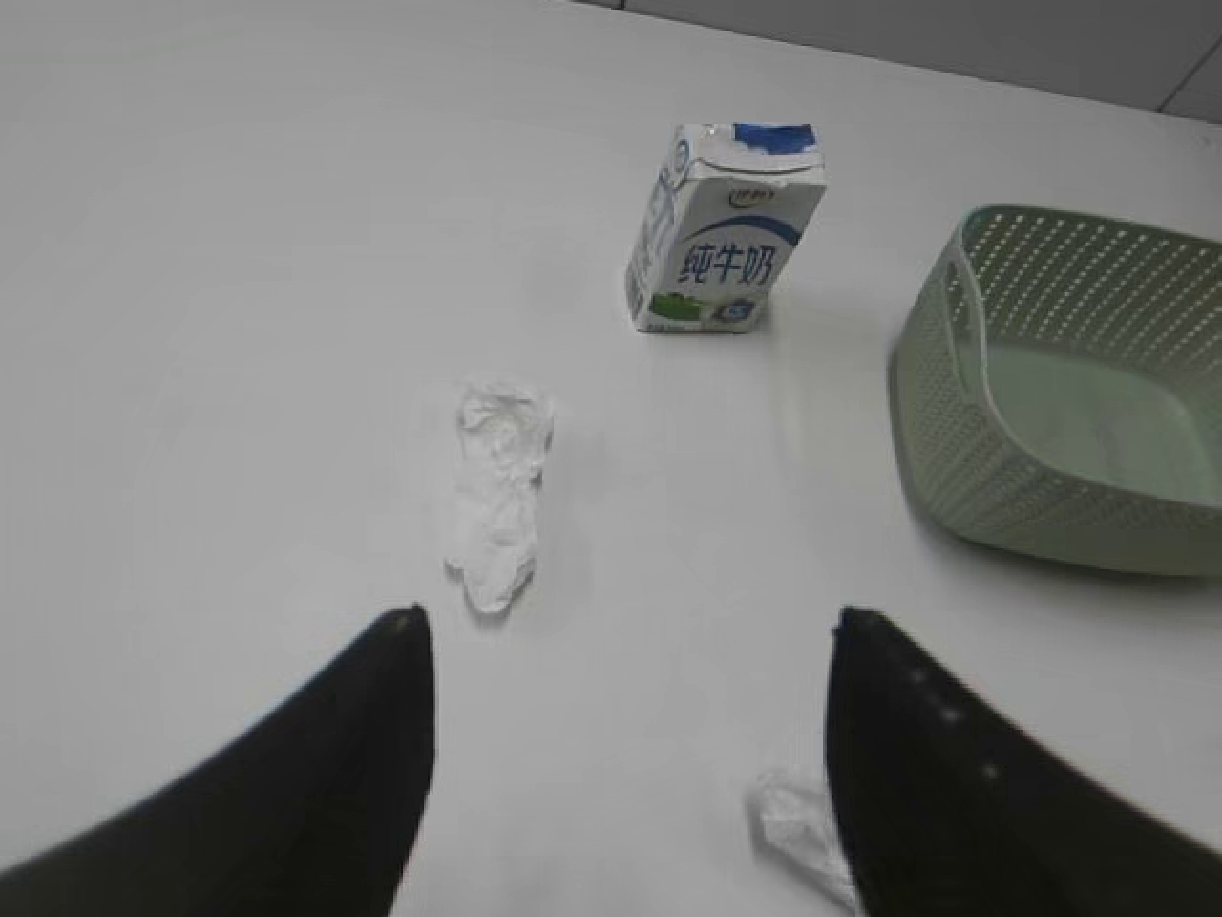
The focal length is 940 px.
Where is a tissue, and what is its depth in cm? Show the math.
Pixel: (506, 415)
Endpoints: (491, 614), (507, 380)
Size in the image = √((507 − 491)² + (614 − 380)²) = 235 px
Real size ≈ 10.1 cm
Distance = focal length × real size / size in the image = 940 × 10.1 / 235 = 40.4 cm
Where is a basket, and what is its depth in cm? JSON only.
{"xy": [1058, 358], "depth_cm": 52.1}
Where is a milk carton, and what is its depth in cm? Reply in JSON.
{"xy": [736, 195], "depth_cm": 41.1}
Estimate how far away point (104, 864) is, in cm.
6.7
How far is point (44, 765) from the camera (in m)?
0.321
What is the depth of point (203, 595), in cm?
36.1
